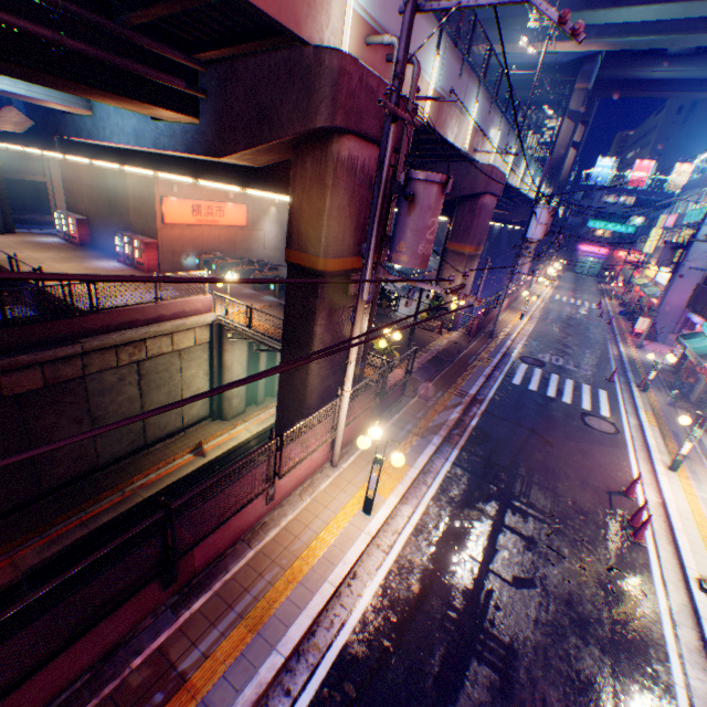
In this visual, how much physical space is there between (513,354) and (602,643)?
15.7 metres

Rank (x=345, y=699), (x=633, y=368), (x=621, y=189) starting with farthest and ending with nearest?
(x=621, y=189), (x=633, y=368), (x=345, y=699)

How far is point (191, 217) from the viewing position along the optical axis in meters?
23.6

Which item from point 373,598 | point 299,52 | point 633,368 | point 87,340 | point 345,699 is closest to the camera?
point 345,699

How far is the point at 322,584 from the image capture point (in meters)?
6.59

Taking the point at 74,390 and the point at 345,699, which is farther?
the point at 74,390

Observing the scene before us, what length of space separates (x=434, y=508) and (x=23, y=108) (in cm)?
2096

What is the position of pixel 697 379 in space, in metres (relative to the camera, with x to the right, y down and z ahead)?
(16.97, 1.28, 17.44)

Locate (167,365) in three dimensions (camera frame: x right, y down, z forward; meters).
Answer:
(-8.75, 0.55, 16.62)

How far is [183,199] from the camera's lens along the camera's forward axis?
22.7 meters

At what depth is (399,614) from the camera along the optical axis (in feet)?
21.4

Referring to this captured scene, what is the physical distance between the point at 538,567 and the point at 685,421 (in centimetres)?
757

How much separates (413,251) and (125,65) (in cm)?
714

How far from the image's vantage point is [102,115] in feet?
37.4

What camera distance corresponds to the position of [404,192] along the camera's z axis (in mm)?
6238

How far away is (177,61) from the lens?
26.7ft

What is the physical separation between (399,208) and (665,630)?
9.77m

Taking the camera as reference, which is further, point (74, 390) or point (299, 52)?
point (74, 390)

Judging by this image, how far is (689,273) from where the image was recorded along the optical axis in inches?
1015

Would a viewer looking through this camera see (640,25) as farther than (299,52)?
Yes

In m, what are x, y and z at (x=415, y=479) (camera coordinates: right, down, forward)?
(1.73, 3.51, 9.80)

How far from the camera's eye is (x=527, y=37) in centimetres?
3503

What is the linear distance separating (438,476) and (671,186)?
8164cm
